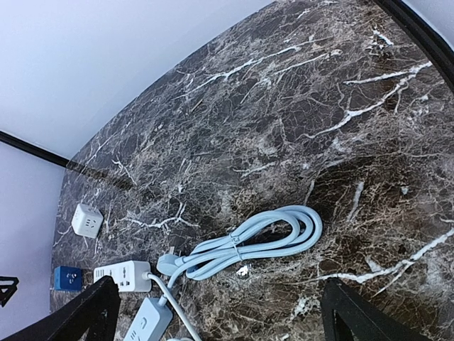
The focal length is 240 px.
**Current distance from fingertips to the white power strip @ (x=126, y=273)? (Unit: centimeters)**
30.5 centimetres

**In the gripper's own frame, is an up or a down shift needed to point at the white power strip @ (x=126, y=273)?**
down

